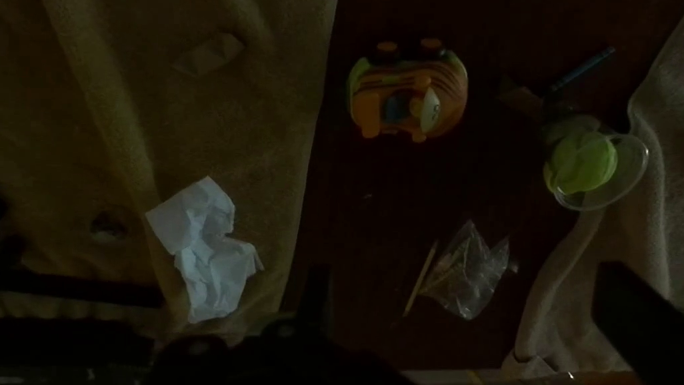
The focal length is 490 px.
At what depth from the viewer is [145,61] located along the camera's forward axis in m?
0.468

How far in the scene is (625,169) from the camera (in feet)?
1.613

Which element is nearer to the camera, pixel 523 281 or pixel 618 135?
pixel 618 135

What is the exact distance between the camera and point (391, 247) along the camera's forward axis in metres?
0.677

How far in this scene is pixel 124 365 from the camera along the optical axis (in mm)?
655

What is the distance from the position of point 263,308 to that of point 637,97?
560mm

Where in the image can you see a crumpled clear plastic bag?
(472, 270)

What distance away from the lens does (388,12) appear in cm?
47.2

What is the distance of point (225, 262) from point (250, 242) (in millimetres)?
40

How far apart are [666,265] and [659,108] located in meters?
0.319

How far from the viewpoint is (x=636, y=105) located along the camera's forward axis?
21.80 inches

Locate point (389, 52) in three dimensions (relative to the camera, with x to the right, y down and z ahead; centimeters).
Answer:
(4.6, -13.4, 47.5)

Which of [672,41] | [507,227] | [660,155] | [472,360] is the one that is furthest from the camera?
[472,360]

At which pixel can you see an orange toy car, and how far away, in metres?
[407,97], 0.472 metres

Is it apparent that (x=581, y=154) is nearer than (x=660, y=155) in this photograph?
Yes

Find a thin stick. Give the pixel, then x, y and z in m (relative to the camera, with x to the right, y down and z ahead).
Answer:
(420, 278), at (0.118, 0.129, 0.723)

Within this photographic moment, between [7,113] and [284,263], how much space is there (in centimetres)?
34.0

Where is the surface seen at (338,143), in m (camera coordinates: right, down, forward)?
(-0.004, -0.056, 0.559)

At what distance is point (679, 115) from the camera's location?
56.2cm

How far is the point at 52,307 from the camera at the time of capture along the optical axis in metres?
0.664
